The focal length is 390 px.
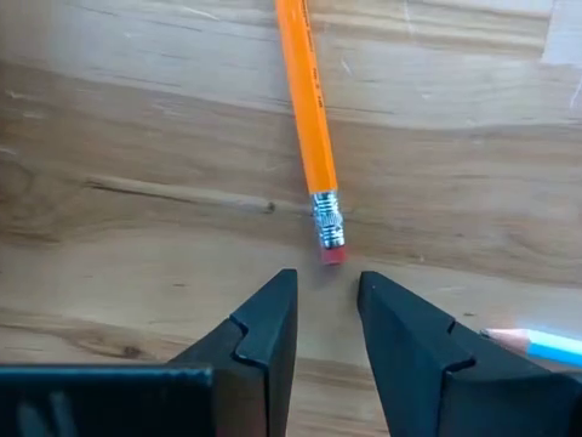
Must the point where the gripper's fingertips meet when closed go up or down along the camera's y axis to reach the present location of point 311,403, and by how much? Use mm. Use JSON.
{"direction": "down", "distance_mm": 38}

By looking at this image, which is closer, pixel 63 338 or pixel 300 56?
pixel 300 56

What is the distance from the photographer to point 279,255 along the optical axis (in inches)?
4.50

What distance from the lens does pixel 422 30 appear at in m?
0.102

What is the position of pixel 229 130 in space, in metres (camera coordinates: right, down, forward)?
(-0.017, -0.024, 0.110)

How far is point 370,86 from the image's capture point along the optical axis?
105mm

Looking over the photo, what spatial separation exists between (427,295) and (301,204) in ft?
0.148

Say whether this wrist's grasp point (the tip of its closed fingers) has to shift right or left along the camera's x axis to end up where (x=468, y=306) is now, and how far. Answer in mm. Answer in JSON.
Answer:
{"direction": "right", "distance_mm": 39}

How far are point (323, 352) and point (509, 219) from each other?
66mm

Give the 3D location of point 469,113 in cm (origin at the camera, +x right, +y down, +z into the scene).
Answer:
(4.8, -2.8, 10.4)

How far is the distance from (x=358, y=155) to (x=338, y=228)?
0.022 m

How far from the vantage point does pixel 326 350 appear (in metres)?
0.118

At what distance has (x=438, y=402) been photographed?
61 mm

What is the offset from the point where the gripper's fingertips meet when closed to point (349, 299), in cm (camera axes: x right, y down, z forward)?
(0.5, 0.4, 0.6)

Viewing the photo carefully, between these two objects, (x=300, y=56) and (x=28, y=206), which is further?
(x=28, y=206)

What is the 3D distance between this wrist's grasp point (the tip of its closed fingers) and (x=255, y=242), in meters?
0.027

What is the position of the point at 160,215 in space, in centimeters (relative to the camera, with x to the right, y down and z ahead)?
(-3.8, -0.1, 11.5)

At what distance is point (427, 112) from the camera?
105 mm

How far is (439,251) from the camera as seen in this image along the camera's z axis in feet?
0.363

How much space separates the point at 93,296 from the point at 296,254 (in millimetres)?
64

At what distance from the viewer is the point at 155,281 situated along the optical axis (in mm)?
118

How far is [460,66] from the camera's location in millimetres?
102

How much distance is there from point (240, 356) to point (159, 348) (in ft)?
0.236

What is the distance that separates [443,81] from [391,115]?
0.63 inches
